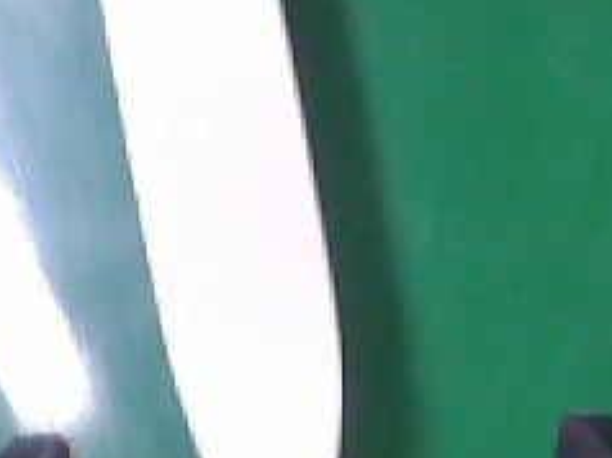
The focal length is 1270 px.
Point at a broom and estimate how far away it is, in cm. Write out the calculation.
Pixel: (212, 217)
Edges: (162, 332), (334, 301)
Apparent span = sqrt((334 - 162)^2 + (332 - 301)^2) = 175 px
Real span: about 3.7 cm
Depth = focal length * real span / apparent span = 1270 * 3.7 / 175 = 26.9 cm
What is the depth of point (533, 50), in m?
0.325
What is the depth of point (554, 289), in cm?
31.7
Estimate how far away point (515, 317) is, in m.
0.316
